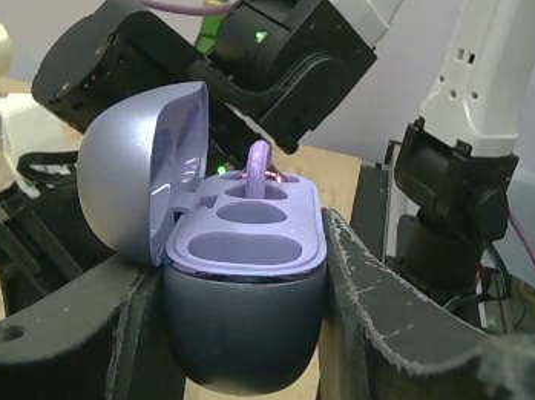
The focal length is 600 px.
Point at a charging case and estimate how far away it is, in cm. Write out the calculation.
Position in the image: (242, 262)
Edges: (132, 96), (305, 366)
Size in the image = √((305 − 132)² + (366 − 96)²) = 321 px
Real size ≈ 5.8 cm
Depth = focal length × real size / size in the image = 600 × 5.8 / 321 = 10.8 cm
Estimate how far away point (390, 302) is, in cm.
8.4
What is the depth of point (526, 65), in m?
0.428
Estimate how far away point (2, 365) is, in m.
0.047
